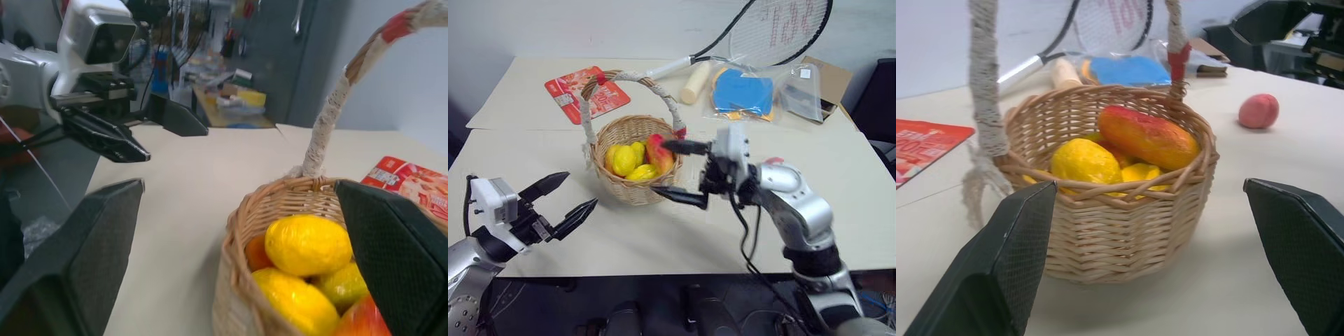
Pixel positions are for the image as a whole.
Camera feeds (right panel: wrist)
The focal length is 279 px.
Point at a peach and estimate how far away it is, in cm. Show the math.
Position in the image: (1259, 111)
Opposite edges: (1258, 94), (1258, 129)
Apparent size = 129 - 94 = 35 px
True size ≈ 6.0 cm
Depth = focal length · true size / apparent size = 279 · 6.0 / 35 = 47.8 cm
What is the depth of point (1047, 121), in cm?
30.5
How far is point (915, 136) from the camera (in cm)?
46.2
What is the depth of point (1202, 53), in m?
0.772
